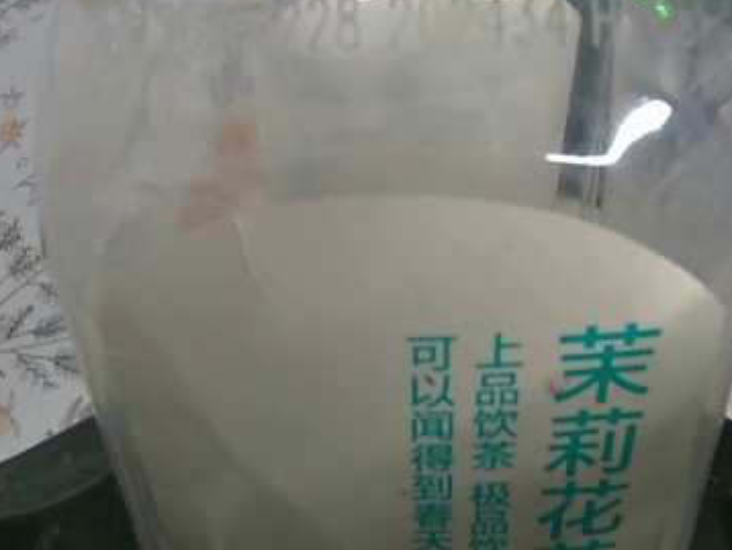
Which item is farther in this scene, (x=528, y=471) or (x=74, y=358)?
(x=74, y=358)

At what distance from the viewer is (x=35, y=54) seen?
387 millimetres

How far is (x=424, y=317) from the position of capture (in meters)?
0.06

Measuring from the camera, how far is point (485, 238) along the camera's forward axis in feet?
0.20

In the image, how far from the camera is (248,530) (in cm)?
7.3

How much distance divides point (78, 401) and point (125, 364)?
308 millimetres

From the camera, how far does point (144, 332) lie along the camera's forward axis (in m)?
0.07

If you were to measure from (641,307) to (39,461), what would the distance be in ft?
0.21

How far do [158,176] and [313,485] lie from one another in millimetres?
29

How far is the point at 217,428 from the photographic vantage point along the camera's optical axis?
0.226ft

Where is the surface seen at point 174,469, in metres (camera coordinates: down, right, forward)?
(0.017, -0.017, 0.074)

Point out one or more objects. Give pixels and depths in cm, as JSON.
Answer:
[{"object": "pale bottle", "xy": [401, 364], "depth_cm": 6.5}]

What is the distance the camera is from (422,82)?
60 millimetres

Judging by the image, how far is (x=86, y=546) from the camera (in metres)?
0.07

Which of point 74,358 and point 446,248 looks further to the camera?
point 74,358

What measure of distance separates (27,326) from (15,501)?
12.35 inches

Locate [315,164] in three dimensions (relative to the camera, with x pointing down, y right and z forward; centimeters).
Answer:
(-0.8, -0.4, 6.1)
